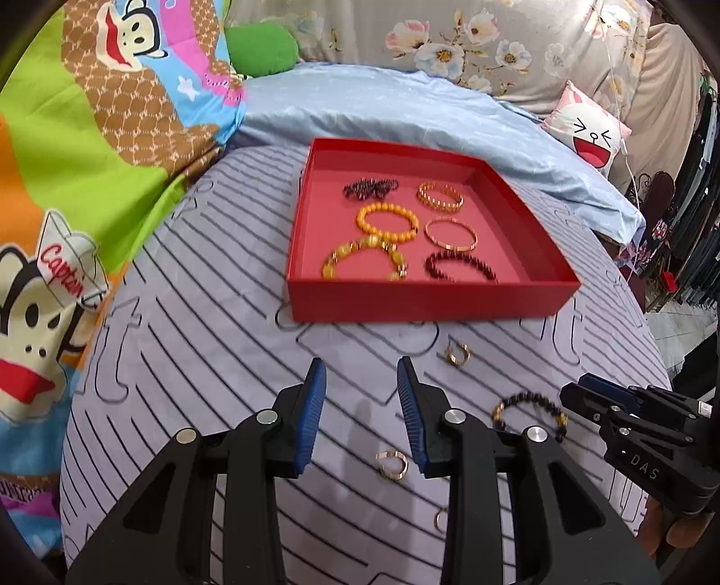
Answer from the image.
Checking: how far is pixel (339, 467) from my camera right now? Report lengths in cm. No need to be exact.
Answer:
About 14cm
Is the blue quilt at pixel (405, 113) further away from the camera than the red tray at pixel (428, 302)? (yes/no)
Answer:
Yes
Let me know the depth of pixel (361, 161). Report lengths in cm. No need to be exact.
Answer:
About 33cm
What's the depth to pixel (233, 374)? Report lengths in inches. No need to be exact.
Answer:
About 6in
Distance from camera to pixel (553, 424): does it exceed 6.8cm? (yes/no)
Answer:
Yes
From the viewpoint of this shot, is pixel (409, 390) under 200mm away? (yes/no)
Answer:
Yes
